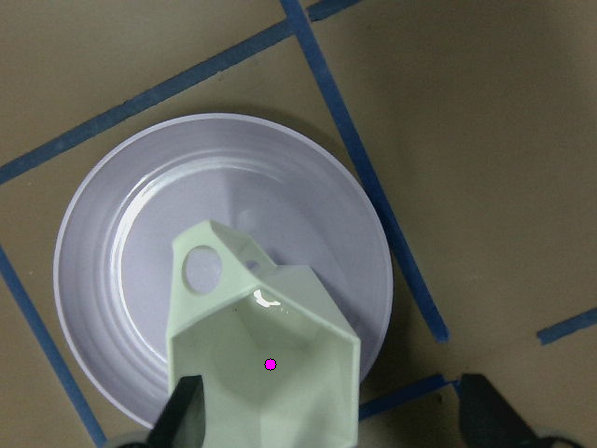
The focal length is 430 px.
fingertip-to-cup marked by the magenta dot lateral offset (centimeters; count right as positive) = -3
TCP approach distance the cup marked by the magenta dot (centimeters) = 10
